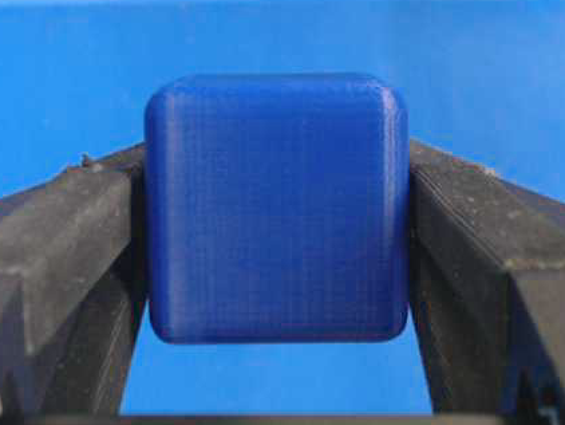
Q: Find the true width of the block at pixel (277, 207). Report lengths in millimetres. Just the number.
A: 42
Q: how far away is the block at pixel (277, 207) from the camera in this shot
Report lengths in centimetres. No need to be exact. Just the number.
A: 13
